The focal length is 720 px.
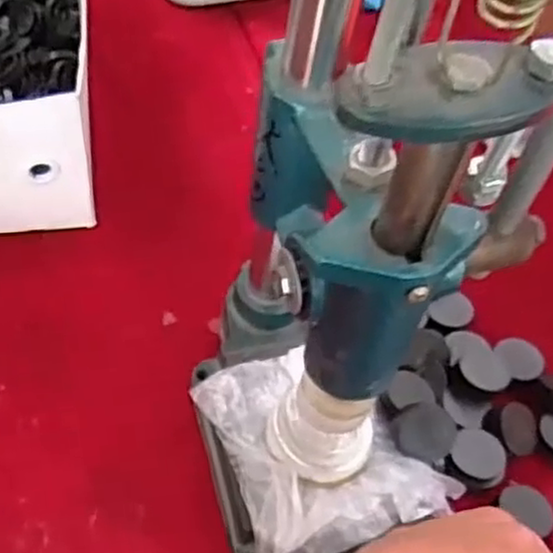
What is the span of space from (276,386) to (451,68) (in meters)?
0.242

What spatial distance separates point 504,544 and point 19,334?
391 mm

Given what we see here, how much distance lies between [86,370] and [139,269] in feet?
0.297

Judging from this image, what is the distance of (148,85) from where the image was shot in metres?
0.632

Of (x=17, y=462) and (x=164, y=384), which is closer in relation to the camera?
(x=17, y=462)

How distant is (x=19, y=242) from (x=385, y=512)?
1.068 feet

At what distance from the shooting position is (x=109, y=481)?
1.384ft

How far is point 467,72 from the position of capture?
23.2 centimetres

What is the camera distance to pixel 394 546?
6.41 inches

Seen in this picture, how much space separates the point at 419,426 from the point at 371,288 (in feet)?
0.523

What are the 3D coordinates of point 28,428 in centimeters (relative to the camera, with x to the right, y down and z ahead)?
(-15.8, 9.7, 43.7)

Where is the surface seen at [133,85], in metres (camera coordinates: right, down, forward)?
(-0.125, -0.162, 0.633)

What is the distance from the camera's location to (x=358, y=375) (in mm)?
336

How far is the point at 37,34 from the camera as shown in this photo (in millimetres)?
595

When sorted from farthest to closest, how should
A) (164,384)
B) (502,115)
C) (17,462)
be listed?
(164,384), (17,462), (502,115)

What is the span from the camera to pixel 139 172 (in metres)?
0.570

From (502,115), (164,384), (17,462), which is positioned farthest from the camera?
(164,384)

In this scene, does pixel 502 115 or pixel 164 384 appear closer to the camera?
pixel 502 115

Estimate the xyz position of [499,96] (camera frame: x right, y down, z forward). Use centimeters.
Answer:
(6.4, -5.2, 23.5)

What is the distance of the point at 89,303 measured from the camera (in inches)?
19.79

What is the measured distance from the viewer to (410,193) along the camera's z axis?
0.867 ft

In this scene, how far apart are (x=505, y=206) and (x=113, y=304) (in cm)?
27.7
